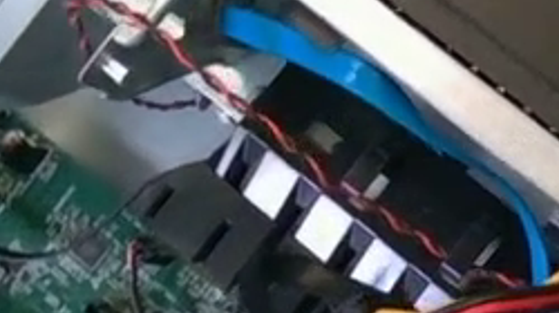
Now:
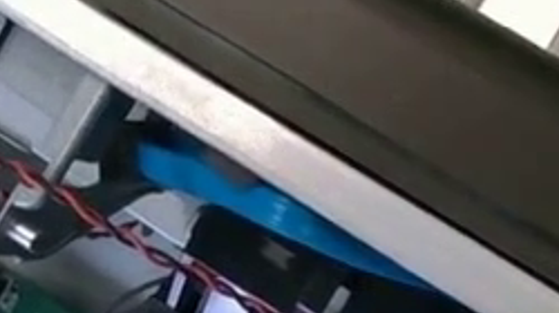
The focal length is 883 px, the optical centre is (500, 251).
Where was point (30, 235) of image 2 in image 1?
[122, 71]
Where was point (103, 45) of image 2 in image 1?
out of view
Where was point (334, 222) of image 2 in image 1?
[406, 86]
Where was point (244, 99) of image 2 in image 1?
out of view
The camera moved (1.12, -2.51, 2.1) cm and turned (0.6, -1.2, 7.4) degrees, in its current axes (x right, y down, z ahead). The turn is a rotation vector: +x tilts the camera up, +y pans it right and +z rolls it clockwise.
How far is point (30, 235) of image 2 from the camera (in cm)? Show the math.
In image 1: (122, 71)
Lens distortion: small
Corrected for the turn = (122, 71) rotated by (-0.6, 1.2, -7.4) degrees = (125, 131)
Shift in y = 131 − 235 = -104 px
Pixels from centre = 131 − 251 = -120 px
Depth = (focal length × move down − pixels from centre × move ahead) / shift = (883 × (-2.51) − (-120) × 2.1) / (-104) = (-2216.33 − (-252)) / (-104) = -1964.33 / (-104) = 18.9 cm
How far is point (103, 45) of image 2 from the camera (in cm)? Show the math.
In image 1: out of view, so can't triangulate
Estimated depth ≈ 17.1 cm
